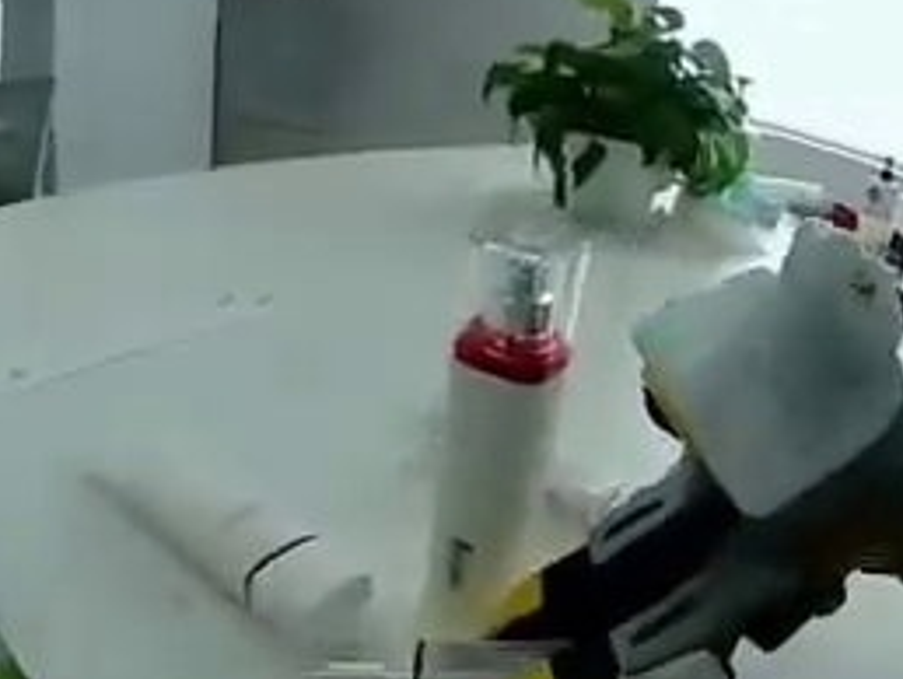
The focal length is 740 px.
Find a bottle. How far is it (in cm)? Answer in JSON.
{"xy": [512, 348], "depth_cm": 25.5}
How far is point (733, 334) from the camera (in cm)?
18.4
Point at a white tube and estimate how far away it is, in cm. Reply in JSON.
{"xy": [257, 554], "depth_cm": 30.2}
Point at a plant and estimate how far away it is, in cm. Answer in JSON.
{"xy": [652, 92], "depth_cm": 86.5}
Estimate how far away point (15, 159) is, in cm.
174.2
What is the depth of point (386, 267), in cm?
72.5
